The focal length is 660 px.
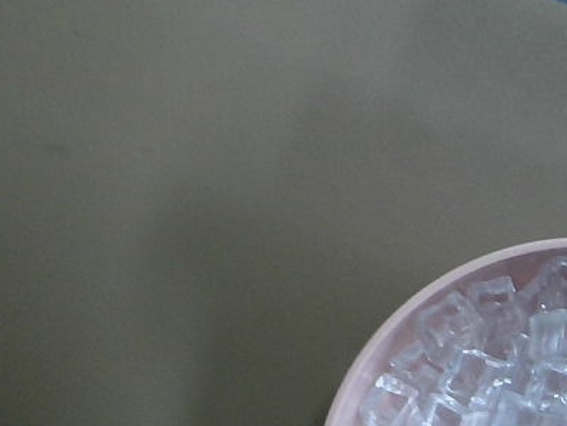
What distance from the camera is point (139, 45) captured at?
1.196ft

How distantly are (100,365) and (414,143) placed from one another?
0.208m

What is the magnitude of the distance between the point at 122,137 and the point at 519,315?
0.225m

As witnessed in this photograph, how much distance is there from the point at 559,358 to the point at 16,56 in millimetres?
317

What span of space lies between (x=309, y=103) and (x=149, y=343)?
15.6 cm

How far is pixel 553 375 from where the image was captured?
27.3cm

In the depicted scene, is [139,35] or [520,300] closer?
[520,300]

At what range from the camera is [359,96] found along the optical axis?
1.131 feet

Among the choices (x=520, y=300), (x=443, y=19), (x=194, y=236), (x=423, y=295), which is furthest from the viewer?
(x=194, y=236)

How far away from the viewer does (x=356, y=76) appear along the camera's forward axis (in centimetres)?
34.5

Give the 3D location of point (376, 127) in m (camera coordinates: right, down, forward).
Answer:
(0.049, -0.045, 0.344)

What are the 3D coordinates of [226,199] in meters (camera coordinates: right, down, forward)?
(-0.030, -0.007, 0.358)

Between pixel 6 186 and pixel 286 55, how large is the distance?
16.9 centimetres

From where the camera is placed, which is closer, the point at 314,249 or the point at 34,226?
the point at 314,249

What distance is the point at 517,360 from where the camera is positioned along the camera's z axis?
0.286m

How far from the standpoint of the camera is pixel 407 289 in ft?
1.124

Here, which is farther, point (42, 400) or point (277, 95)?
point (42, 400)

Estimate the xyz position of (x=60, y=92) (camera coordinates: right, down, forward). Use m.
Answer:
(-0.119, -0.065, 0.372)

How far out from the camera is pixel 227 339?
36.0 cm

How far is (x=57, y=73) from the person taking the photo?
37.3 centimetres

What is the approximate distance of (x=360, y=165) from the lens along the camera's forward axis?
1.134 ft

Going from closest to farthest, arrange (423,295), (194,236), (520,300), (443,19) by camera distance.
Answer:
(423,295)
(520,300)
(443,19)
(194,236)

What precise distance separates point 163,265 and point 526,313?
0.625 feet
